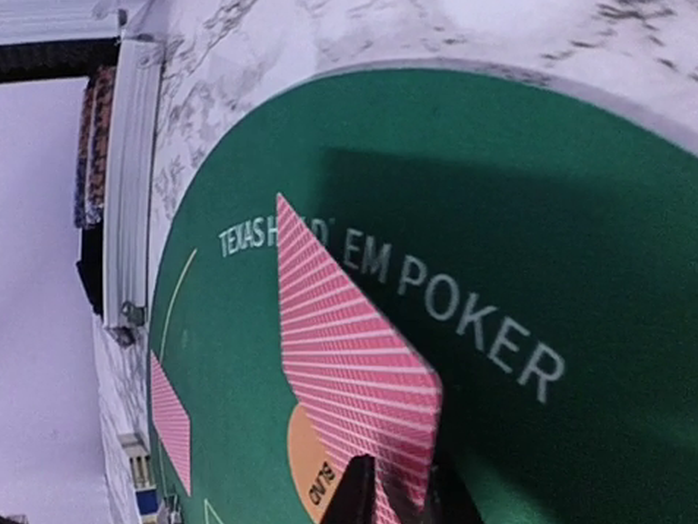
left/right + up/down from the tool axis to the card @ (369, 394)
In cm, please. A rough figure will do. left 1 cm, up 1 cm
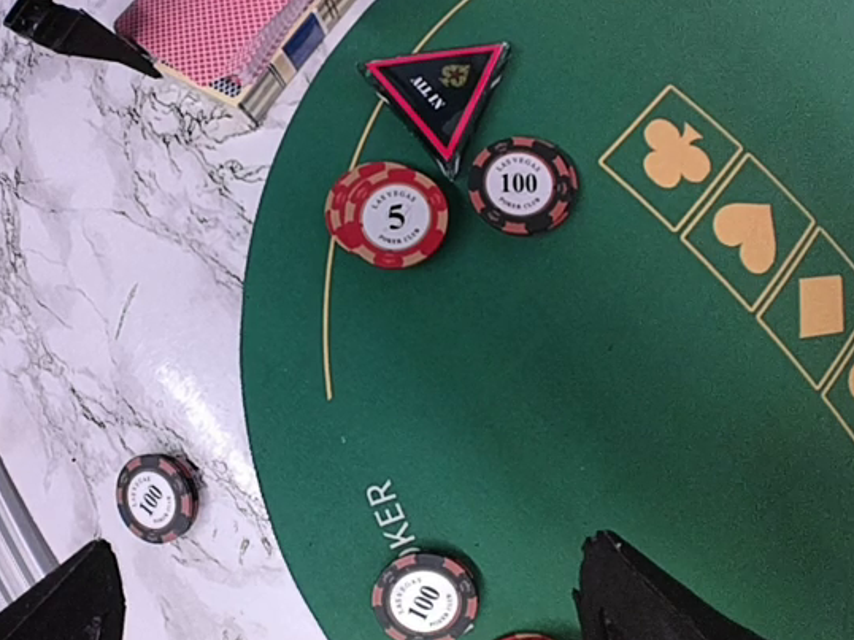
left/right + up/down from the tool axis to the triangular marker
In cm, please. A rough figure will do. right 4 cm, up 7 cm
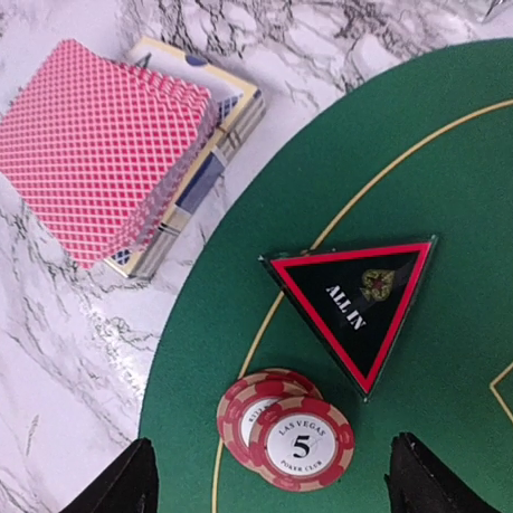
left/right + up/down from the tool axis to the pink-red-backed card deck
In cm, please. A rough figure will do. left 6 cm, up 7 cm
